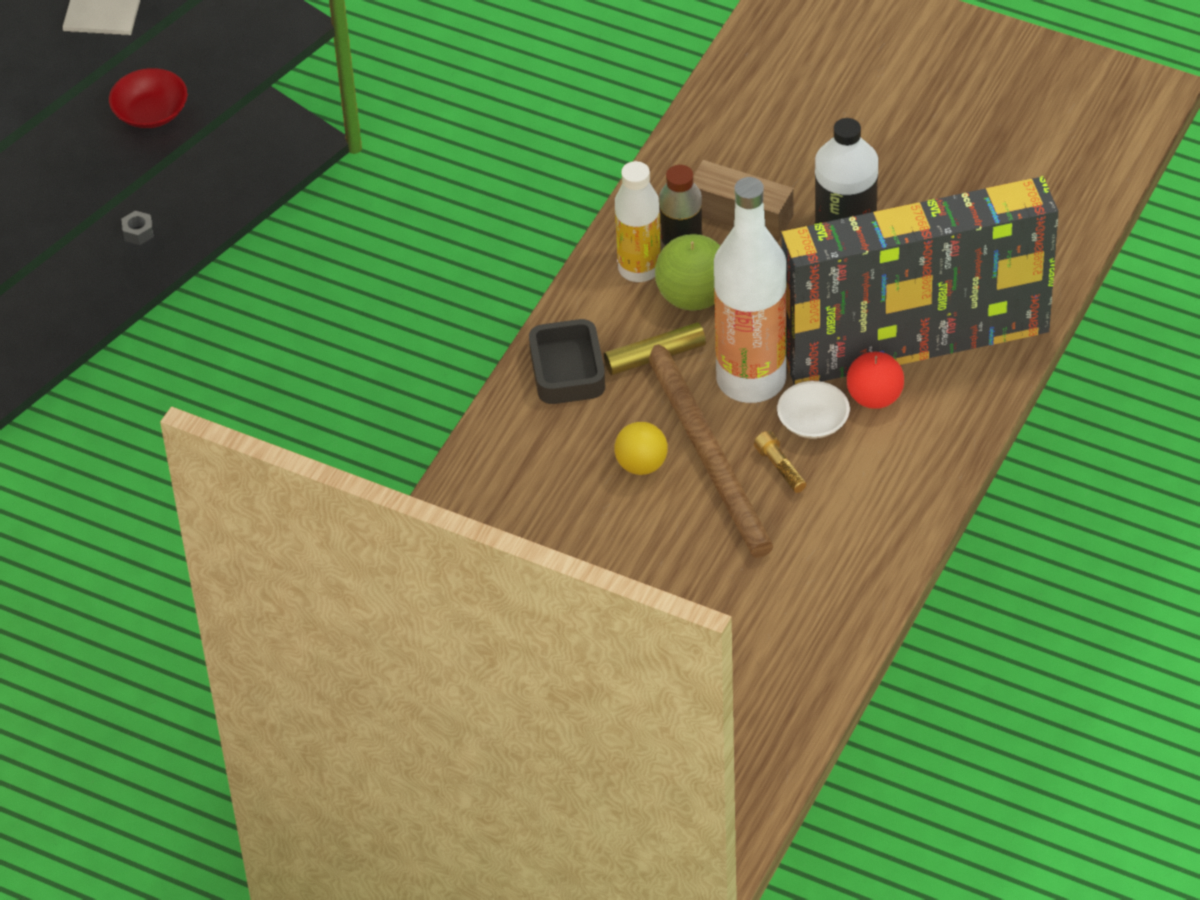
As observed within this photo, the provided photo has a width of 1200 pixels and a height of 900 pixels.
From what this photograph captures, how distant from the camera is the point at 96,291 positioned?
5299 millimetres

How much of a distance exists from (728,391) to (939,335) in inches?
9.34

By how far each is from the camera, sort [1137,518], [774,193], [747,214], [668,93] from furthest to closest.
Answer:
1. [668,93]
2. [1137,518]
3. [774,193]
4. [747,214]

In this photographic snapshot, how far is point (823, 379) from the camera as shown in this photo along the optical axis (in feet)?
14.358

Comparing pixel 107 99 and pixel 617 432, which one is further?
pixel 107 99

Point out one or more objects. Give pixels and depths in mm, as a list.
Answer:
- bottle (637, 224): 4408 mm
- bolt (779, 460): 4287 mm

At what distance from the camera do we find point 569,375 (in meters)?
4.394

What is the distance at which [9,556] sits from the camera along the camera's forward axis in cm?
504.5

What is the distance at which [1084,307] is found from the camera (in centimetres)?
445.0

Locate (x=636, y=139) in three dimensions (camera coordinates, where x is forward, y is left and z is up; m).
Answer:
(5.462, -0.050, 0.422)

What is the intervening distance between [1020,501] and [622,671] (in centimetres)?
151.1

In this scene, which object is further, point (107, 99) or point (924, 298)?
point (107, 99)

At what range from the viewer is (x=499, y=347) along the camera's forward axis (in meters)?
5.235

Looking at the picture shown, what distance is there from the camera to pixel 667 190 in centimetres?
443.5

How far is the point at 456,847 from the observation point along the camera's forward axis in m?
4.006

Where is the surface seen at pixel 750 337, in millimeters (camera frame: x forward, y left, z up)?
(4281, -160, 120)

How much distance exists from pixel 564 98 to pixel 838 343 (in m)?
1.273

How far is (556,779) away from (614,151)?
1.783 meters
